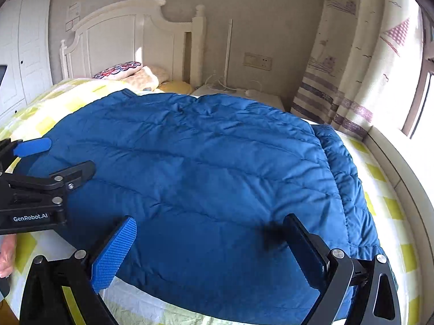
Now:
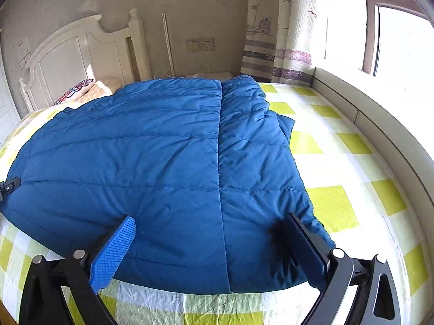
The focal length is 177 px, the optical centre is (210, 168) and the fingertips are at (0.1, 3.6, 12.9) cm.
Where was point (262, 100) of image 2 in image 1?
[353, 163]
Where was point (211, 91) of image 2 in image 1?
[315, 140]
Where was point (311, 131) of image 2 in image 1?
[368, 192]
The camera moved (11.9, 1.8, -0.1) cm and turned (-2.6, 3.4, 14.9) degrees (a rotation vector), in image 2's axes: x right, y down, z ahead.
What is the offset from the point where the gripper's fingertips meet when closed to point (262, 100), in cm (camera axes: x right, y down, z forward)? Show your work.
Same point in image 1: (353, 163)
Lens distortion: too large to triangulate
Depth: about 20.3 cm
Right of the camera: about 6.5 cm
Down from the camera: about -8.5 cm
Offset = (right, down, depth) - fingertips = (6.5, -8.5, 20.3) - (0.1, 3.6, 12.9) = (6.4, -12.1, 7.4) cm
If I closed now, would that point be between the fingertips? no
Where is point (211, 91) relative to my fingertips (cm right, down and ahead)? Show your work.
Same point in image 1: (315, 140)
Lens distortion: too large to triangulate
Depth: about 22.4 cm
Right of the camera: about 0.2 cm
Down from the camera: about -10.4 cm
Offset = (right, down, depth) - fingertips = (0.2, -10.4, 22.4) - (0.1, 3.6, 12.9) = (0.1, -14.0, 9.5) cm
If I closed now, would that point be between the fingertips? no
